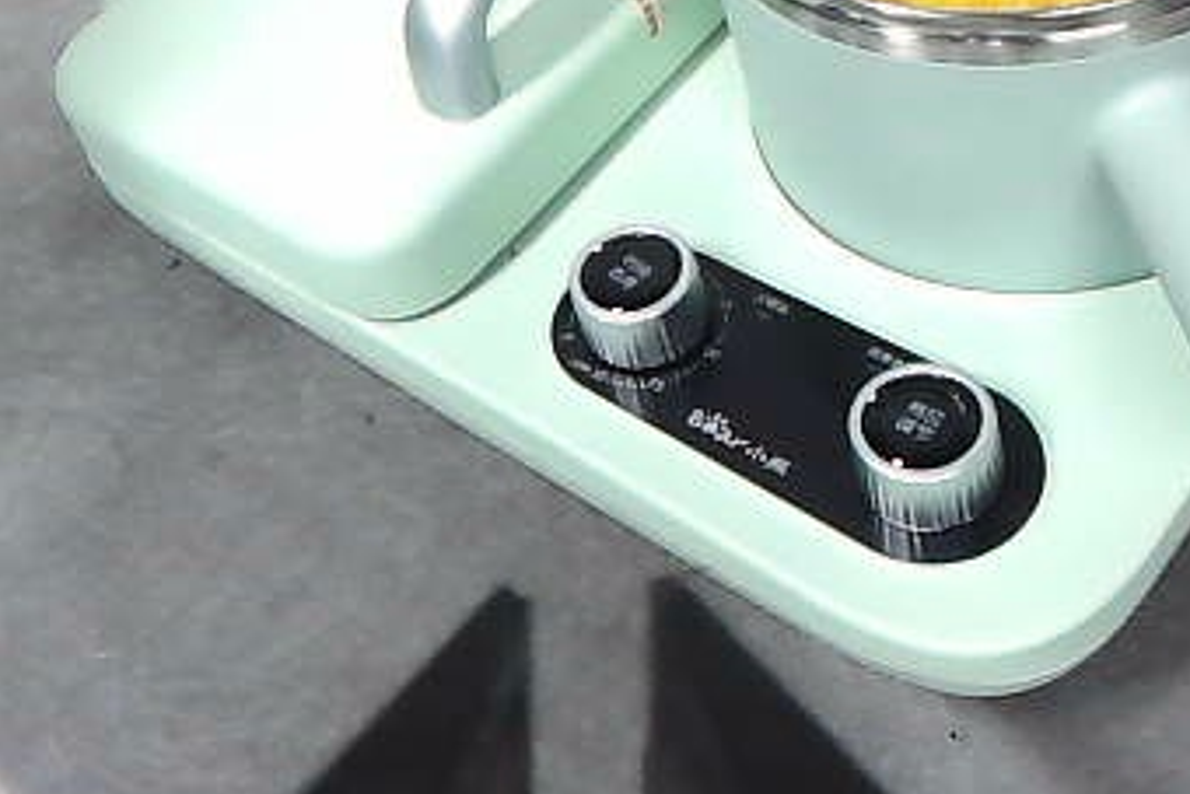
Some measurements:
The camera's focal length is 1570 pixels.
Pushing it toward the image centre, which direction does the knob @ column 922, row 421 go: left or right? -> left
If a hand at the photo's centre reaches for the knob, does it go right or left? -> right
